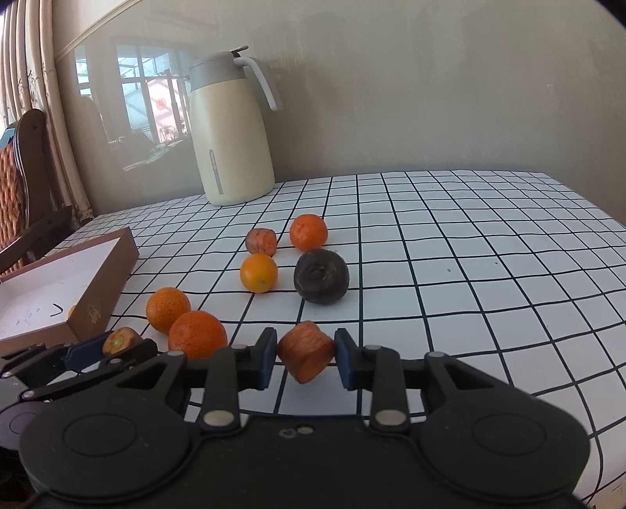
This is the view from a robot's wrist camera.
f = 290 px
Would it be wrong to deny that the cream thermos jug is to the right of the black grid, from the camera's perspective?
no
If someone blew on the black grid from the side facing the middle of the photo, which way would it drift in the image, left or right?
right
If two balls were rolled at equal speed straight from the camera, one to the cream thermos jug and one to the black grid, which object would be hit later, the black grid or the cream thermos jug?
the cream thermos jug
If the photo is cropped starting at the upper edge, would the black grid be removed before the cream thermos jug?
no
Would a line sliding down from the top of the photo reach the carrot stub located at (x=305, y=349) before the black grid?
no
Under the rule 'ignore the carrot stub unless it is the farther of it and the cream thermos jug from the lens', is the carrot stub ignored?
yes
